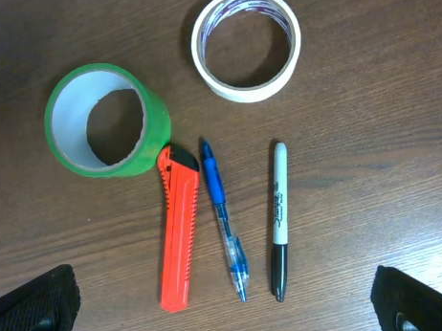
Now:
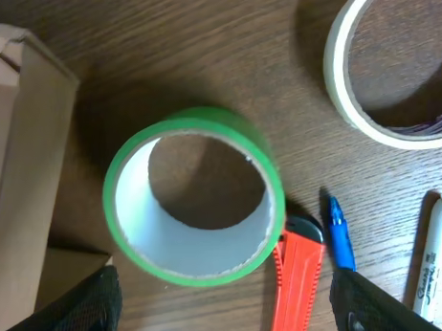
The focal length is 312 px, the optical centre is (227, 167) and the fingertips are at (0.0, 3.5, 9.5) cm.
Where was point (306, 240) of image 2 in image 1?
[184, 168]
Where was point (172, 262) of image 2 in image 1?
[82, 161]
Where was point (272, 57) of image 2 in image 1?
[167, 53]
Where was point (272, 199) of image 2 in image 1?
[144, 110]
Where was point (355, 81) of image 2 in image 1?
[217, 67]
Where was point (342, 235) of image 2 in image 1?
[211, 167]
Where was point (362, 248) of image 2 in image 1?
[231, 185]
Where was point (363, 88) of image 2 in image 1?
[222, 70]
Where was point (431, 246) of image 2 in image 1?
[276, 177]
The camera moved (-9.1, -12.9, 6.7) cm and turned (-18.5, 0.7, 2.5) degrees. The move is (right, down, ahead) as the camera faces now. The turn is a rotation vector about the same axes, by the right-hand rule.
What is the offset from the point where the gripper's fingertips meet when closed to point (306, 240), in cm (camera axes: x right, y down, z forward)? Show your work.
In image 1: (184, 168)
Lens distortion: small
With the camera's turn undone = (184, 168) rotated by (18.5, -0.7, -2.5) degrees = (176, 66)
Parallax in y = 66 - 240 = -174 px
Pixels from centre = 66 - 167 = -101 px
Depth = (focal length * move down - pixels from centre * move ahead) / parallax = (312 * (-12.9) - (-101) * 6.7) / (-174) = (-4024.8 - (-676.7)) / (-174) = -3348.1 / (-174) = 19.2 cm
Right of the camera = (x - centre x) * depth / focal length = (306 - 227) * 19.2 / 312 = 4.9 cm
Down from the camera = (y - centre y) * depth / focal length = (240 - 167) * 19.2 / 312 = 4.5 cm
Offset = (right, down, depth) - fingertips = (4.9, 4.5, 19.2) - (0.0, 3.5, 9.5) = (4.9, 1.0, 9.7) cm
Between the fingers? no
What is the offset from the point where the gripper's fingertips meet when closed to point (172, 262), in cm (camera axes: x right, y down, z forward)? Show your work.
In image 1: (82, 161)
Lens distortion: small
With the camera's turn undone = (82, 161) rotated by (18.5, -0.7, -2.5) degrees = (66, 63)
Parallax in y = 63 - 262 = -199 px
Pixels from centre = 63 - 167 = -104 px
Depth = (focal length * move down - pixels from centre * move ahead) / parallax = (312 * (-12.9) - (-104) * 6.7) / (-199) = (-4024.8 - (-696.8)) / (-199) = -3328 / (-199) = 16.7 cm
Right of the camera = (x - centre x) * depth / focal length = (172 - 227) * 16.7 / 312 = -2.9 cm
Down from the camera = (y - centre y) * depth / focal length = (262 - 167) * 16.7 / 312 = 5.1 cm
Offset = (right, down, depth) - fingertips = (-2.9, 5.1, 16.7) - (0.0, 3.5, 9.5) = (-2.9, 1.6, 7.2) cm
Between the fingers? no
